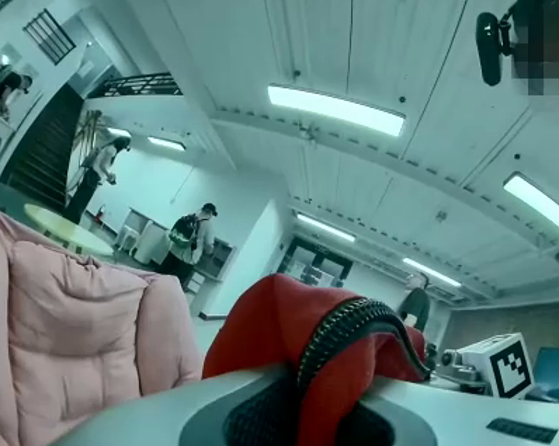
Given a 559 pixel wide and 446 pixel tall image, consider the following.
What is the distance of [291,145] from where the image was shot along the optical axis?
311.9 cm

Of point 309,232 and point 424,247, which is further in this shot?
point 309,232

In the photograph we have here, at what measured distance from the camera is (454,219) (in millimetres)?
2439

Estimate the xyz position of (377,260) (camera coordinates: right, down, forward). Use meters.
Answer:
(2.247, 0.812, 4.525)

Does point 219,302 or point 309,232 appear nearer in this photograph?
point 219,302

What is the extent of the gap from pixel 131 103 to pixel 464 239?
689.3 centimetres

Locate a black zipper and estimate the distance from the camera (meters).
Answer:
[330, 356], 0.071 meters

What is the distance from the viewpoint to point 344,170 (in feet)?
9.826

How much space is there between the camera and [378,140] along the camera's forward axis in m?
2.221

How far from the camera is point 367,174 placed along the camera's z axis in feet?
9.193

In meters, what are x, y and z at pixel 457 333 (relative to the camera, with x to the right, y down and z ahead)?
(4.223, 2.463, 3.594)

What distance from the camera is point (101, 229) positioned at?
411.7 cm

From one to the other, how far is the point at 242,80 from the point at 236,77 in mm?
81

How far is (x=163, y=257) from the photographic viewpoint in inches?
136.82

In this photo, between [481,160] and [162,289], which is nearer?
[162,289]

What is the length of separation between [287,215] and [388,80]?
11.350ft

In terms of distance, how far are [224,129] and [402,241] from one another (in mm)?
3829

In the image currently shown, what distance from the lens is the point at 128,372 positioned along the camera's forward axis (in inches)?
16.60
